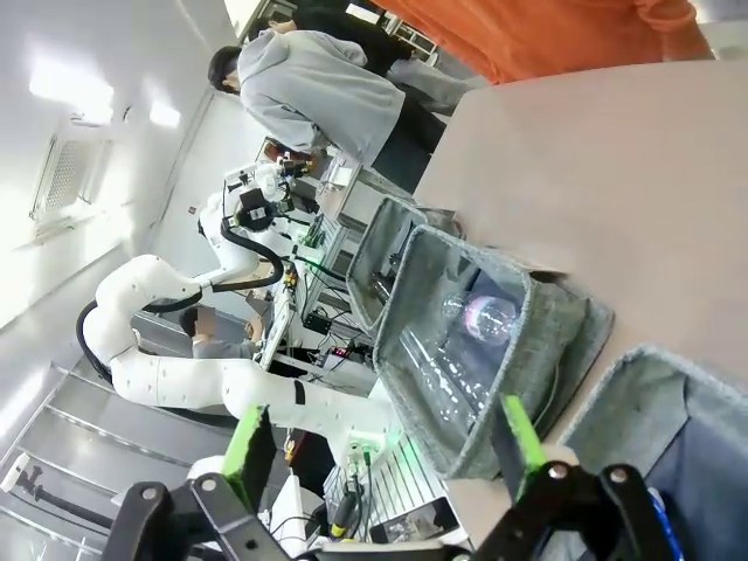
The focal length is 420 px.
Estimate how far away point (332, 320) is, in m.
2.54
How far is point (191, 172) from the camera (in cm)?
518.5
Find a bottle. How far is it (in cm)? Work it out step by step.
Pixel: (486, 318)
Edges: (471, 334), (484, 296)
Size in the image = sqrt((484 - 471)**2 + (334 - 296)**2) = 40 px
Physical size ~ 5.4 cm
Depth = focal length * physical size / size in the image = 420 * 5.4 / 40 = 56.7 cm
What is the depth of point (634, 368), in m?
0.25
